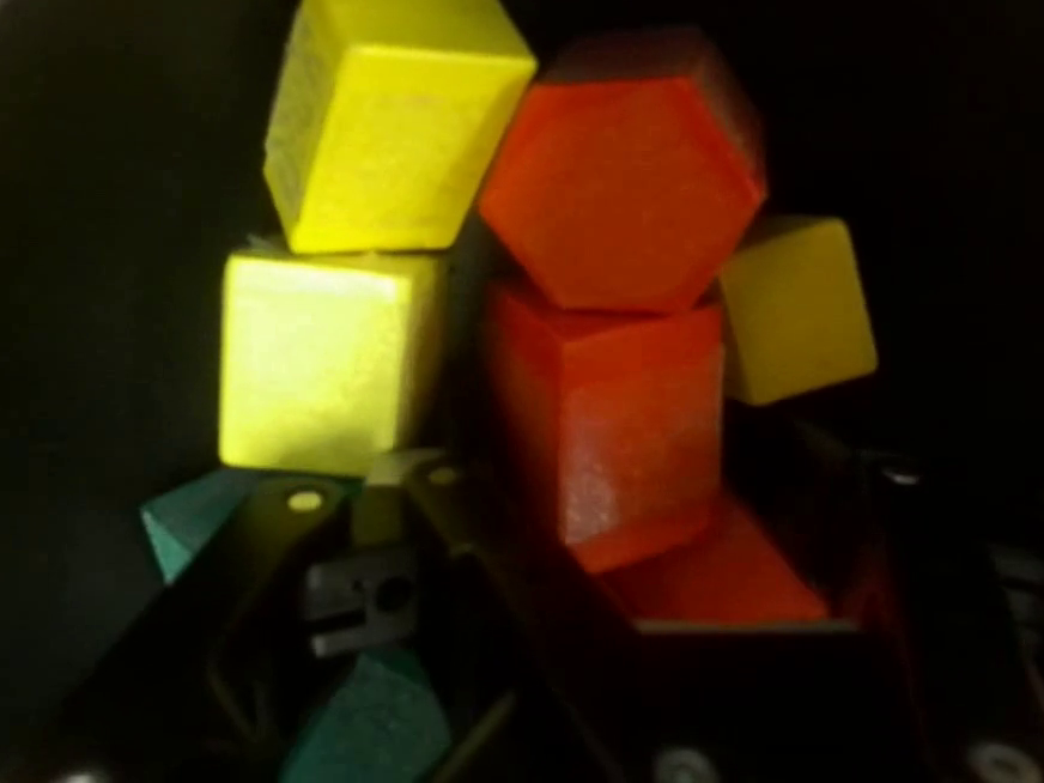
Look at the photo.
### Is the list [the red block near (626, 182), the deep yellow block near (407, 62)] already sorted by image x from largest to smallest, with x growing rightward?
Yes

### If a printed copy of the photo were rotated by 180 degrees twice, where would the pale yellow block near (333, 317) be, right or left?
Left

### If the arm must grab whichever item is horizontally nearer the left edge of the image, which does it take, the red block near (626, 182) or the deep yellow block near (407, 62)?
The deep yellow block

